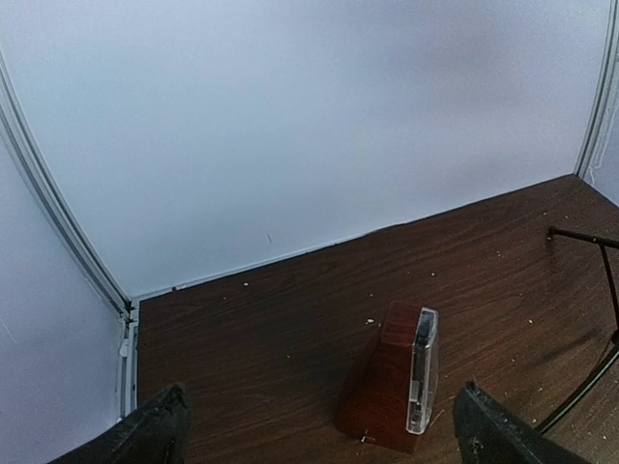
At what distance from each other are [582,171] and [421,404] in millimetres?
886

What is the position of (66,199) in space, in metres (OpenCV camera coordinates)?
(-0.385, -0.064, 0.391)

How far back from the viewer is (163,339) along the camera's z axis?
45.8cm

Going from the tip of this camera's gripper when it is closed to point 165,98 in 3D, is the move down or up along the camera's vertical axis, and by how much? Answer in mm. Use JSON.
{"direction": "up", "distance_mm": 241}

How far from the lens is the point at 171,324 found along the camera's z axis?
1.576 ft

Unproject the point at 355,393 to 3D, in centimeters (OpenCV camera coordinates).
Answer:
(3.3, 13.8, 27.3)

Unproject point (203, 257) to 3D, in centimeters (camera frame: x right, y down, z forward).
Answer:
(-19.8, 2.7, 53.7)

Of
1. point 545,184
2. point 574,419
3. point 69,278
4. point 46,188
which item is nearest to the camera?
point 574,419

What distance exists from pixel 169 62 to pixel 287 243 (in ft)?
1.159

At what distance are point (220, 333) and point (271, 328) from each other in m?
0.080

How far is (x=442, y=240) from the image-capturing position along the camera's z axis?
0.568 metres

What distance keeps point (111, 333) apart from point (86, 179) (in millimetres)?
263

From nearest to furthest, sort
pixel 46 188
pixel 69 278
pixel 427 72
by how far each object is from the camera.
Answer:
pixel 46 188 < pixel 69 278 < pixel 427 72

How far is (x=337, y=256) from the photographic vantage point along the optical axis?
56.3cm

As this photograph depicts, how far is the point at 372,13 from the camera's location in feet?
1.225

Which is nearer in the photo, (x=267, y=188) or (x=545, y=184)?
(x=267, y=188)

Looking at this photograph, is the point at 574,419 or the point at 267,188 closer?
the point at 574,419

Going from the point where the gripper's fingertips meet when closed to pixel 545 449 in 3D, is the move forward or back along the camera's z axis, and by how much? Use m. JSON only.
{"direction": "back", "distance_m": 0.043}

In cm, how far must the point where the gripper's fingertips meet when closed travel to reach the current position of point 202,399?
36.3

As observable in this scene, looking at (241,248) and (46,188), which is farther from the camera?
(241,248)

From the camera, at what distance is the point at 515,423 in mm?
63

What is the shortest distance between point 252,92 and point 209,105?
61 mm

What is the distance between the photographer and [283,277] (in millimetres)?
536

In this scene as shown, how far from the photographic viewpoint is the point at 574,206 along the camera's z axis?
60.4 cm

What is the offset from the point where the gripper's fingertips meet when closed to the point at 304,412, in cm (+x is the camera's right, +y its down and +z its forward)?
(-1.9, 15.8, 27.0)

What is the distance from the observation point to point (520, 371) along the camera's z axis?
0.359 metres

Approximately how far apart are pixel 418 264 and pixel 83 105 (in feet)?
1.851
